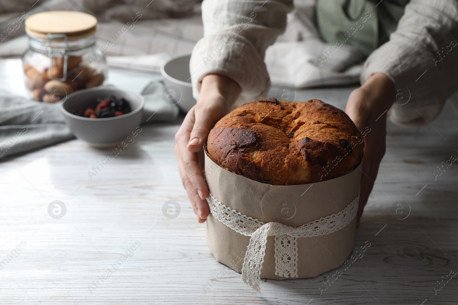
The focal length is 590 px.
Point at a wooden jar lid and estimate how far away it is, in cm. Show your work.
Location: (61, 24)
Endpoints: (25, 24), (96, 23)
Span in pixels = sqrt((96 - 25)**2 + (24 - 23)**2) = 71 px
Real span ~ 11.4 cm
Depth = focal length * real span / span in pixels = 590 * 11.4 / 71 = 94.7 cm
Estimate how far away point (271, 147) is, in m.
0.611
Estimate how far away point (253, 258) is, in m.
0.627
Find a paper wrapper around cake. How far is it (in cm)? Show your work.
Location: (283, 213)
Endpoints: (210, 215), (354, 227)
Span in pixels = sqrt((354 - 210)**2 + (227 - 215)**2) = 144 px
Real span ~ 15.3 cm
Depth = focal length * real span / span in pixels = 590 * 15.3 / 144 = 62.7 cm
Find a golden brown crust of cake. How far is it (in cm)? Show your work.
Location: (286, 142)
Endpoints: (207, 140), (363, 143)
Span in pixels = sqrt((363 - 207)**2 + (143 - 140)**2) = 156 px
Real span ~ 16.3 cm
Depth = focal length * real span / span in pixels = 590 * 16.3 / 156 = 61.6 cm
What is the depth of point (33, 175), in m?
0.814
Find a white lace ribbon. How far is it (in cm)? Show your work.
Location: (280, 237)
Endpoints: (216, 218), (352, 220)
Span in pixels = sqrt((352 - 216)**2 + (220 - 218)**2) = 136 px
Real span ~ 14.4 cm
Depth = focal length * real span / span in pixels = 590 * 14.4 / 136 = 62.5 cm
